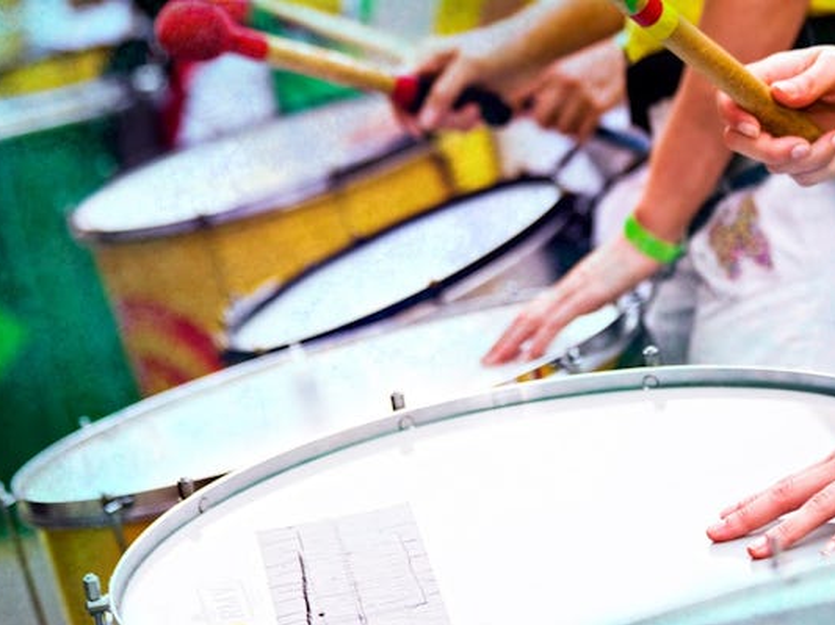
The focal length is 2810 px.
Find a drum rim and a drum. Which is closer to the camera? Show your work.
Drum rim: pixel (469, 411), depth ≈ 200.5 cm
Drum: pixel (263, 218), depth ≈ 248.1 cm
Depths: 200.5 < 248.1
Closer: drum rim
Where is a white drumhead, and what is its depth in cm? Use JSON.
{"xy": [282, 404], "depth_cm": 228.8}
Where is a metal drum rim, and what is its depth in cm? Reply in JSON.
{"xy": [221, 378], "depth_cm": 233.4}
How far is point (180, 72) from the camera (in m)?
2.524
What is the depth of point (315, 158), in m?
2.547
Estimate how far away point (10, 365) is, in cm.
255.6
